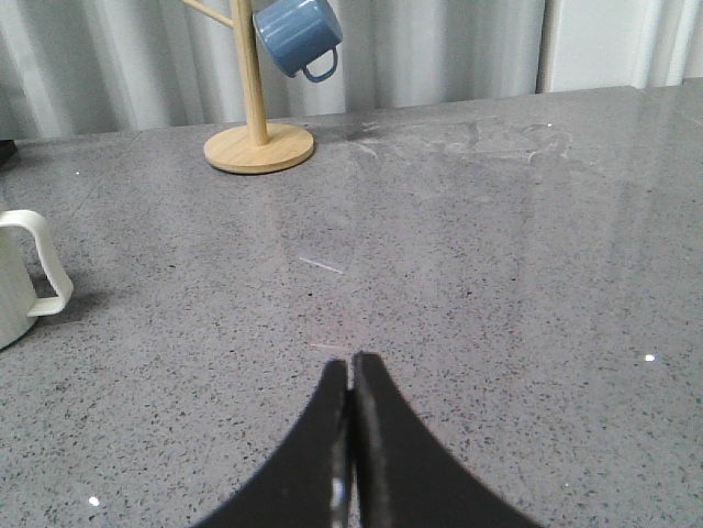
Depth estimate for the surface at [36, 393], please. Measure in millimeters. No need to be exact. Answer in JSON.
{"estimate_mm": 327}
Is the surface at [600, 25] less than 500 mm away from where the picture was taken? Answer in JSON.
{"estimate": false}
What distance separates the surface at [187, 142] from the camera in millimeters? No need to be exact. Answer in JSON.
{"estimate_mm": 680}
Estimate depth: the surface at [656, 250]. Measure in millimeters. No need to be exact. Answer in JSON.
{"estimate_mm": 411}
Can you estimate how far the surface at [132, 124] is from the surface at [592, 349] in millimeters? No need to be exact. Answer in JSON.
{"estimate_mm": 664}
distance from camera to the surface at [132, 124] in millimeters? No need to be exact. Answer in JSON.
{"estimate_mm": 758}
